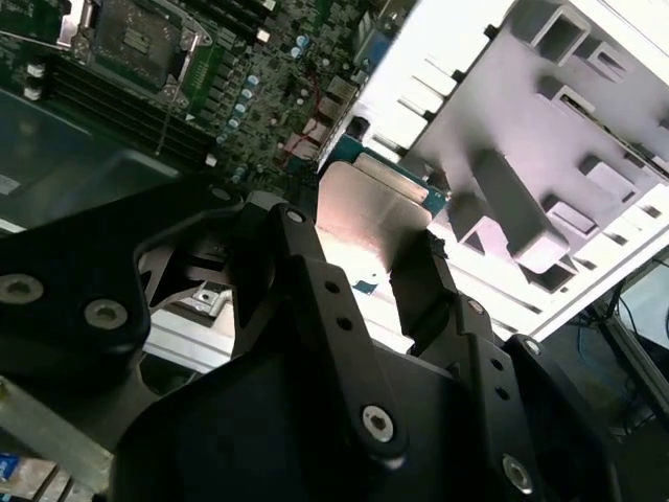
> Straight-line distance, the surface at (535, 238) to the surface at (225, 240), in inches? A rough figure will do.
9in.
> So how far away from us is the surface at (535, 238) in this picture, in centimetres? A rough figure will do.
27cm.
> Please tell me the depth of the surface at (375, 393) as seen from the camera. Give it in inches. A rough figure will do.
3in.
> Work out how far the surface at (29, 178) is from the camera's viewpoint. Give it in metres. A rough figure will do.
0.29m.
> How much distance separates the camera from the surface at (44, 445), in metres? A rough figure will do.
0.06m.
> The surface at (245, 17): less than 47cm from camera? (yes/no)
Yes.
